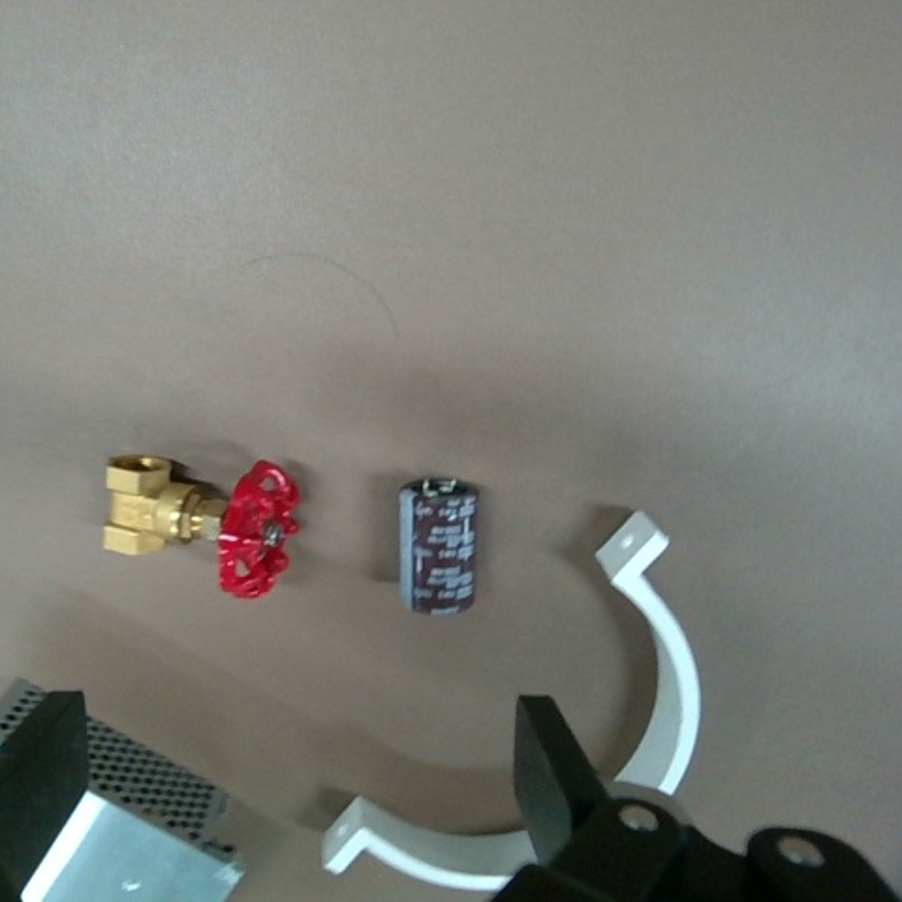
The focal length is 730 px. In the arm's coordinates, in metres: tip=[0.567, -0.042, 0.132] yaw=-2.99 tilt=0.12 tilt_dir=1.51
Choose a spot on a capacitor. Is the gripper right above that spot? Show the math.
Capacitor: at (438, 506)
Spot straight below the gripper: (329, 540)
Error right in the image ≈ 0.042 m
Error up in the image ≈ 0.022 m
Image right, in the arm's axes = (cos(yaw), sin(yaw)) = (cos(-2.99), sin(-2.99)) = (-0.989, -0.151)
Image up, in the arm's axes = (-sin(yaw), cos(yaw)) = (0.151, -0.989)
Move = error right × image right + error up × image up = 0.042 × (-0.989, -0.151) + 0.022 × (0.151, -0.989) = (-0.038, -0.028) m
Goal = tip + move = (0.567, -0.042) + (-0.038, -0.028) = (0.529, -0.070) m
Length of the move = √((-0.038)² + (-0.028)²) = 0.047 m
Lined up (within 0.02 m)? 0.047 ≥ 0.02, so no
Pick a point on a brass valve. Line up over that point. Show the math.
Brass valve: at (158, 512)
Spot straight below the gripper: (329, 540)
Error right in the image ≈ -0.063 m
Error up in the image ≈ 0.020 m
Image right, in the arm's axes = (cos(yaw), sin(yaw)) = (cos(-2.99), sin(-2.99)) = (-0.989, -0.151)
Image up, in the arm's axes = (-sin(yaw), cos(yaw)) = (0.151, -0.989)
Move = error right × image right + error up × image up = -0.063 × (-0.989, -0.151) + 0.020 × (0.151, -0.989) = (0.065, -0.010) m
Goal = tip + move = (0.567, -0.042) + (0.065, -0.010) = (0.632, -0.052) m
Length of the move = √(0.065² + (-0.010)²) = 0.066 m
Lined up to begin with (within 0.02 m)? 0.066 ≥ 0.02, so no
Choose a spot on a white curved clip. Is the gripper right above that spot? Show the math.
White curved clip: at (446, 859)
Spot straight below the gripper: (329, 540)
Error right in the image ≈ 0.048 m
Error up in the image ≈ -0.142 m
Image right, in the arm's axes = (cos(yaw), sin(yaw)) = (cos(-2.99), sin(-2.99)) = (-0.989, -0.151)
Image up, in the arm's axes = (-sin(yaw), cos(yaw)) = (0.151, -0.989)
Move = error right × image right + error up × image up = 0.048 × (-0.989, -0.151) + (-0.142) × (0.151, -0.989) = (-0.069, 0.133) m
Goal = tip + move = (0.567, -0.042) + (-0.069, 0.133) = (0.498, 0.091) m
Length of the move = √((-0.069)² + 0.133²) = 0.150 m
Lined up (within 0.02 m)? 0.150 ≥ 0.02, so no
